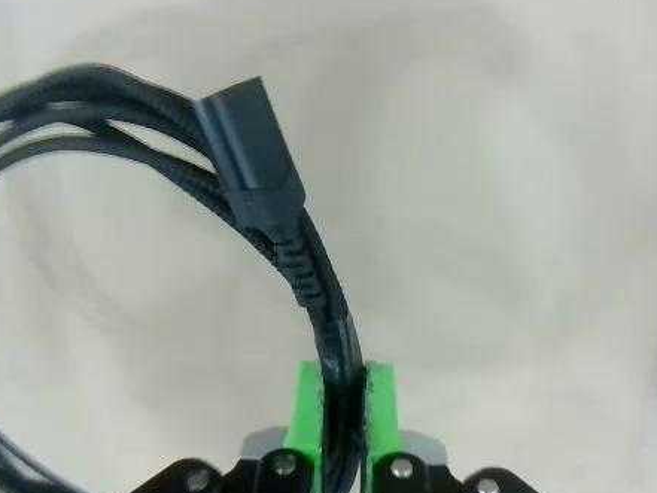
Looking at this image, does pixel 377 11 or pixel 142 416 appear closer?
pixel 377 11

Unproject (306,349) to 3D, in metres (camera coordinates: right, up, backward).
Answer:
(-0.012, -0.052, -0.269)

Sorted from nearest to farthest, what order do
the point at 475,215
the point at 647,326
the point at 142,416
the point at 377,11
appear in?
the point at 377,11, the point at 475,215, the point at 647,326, the point at 142,416

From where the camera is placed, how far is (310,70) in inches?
8.33

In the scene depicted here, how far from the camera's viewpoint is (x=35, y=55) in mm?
211

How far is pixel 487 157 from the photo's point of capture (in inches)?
8.77

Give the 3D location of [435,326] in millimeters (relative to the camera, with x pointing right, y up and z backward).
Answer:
(52, -40, -260)

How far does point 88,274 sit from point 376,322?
0.147 meters

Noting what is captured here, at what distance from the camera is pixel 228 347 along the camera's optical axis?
27.1cm

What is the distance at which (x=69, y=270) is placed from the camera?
10.09 inches

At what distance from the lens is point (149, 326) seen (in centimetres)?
26.8

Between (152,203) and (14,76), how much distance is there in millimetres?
93

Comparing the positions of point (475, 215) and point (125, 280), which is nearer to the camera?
point (475, 215)

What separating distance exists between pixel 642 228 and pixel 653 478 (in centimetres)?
20.7

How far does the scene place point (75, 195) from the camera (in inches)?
9.41

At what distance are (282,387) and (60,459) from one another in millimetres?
179

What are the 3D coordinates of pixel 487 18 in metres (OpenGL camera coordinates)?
(0.063, 0.092, -0.198)

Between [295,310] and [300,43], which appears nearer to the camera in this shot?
[300,43]

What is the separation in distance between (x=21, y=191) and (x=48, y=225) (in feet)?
0.073

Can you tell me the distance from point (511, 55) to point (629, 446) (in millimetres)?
257

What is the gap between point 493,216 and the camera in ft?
0.768

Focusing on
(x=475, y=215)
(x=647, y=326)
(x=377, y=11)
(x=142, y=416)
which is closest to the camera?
(x=377, y=11)

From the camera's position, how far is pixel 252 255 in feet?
0.812
